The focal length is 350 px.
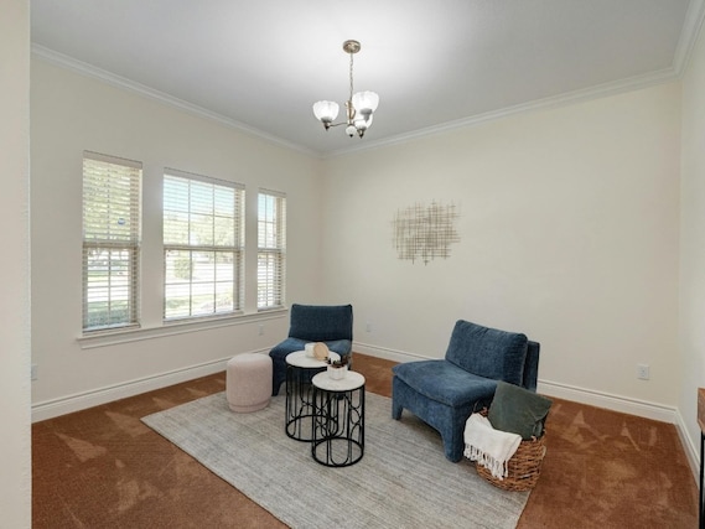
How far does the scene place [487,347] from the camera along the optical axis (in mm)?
2637

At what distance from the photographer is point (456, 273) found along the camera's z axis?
391cm

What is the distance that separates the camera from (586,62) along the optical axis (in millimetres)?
2672

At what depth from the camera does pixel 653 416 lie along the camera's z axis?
2.85 metres

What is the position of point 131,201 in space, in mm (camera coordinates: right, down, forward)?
(-2039, -584, 3275)

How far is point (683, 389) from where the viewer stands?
261cm

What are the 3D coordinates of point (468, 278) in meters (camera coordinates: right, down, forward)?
(1.28, 0.15, 3.82)

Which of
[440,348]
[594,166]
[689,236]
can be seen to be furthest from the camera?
[440,348]

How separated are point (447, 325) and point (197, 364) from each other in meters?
2.77

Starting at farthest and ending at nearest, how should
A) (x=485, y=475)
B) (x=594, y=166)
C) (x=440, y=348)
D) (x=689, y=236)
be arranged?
1. (x=440, y=348)
2. (x=594, y=166)
3. (x=689, y=236)
4. (x=485, y=475)

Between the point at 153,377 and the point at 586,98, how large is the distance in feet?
15.6

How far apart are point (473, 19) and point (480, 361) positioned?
235cm

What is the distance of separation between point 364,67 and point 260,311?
2963 mm

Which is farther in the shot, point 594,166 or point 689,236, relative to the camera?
point 594,166

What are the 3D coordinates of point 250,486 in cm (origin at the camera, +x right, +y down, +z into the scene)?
(-57, 126, 199)

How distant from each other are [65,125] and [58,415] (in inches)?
90.7

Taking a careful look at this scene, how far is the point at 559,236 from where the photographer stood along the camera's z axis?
3.27 meters

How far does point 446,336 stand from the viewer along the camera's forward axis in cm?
400

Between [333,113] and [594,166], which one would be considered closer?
[333,113]

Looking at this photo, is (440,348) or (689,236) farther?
(440,348)

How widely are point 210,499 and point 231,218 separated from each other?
115 inches

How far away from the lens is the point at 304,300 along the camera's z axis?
197 inches

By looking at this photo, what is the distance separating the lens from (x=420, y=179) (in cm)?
419
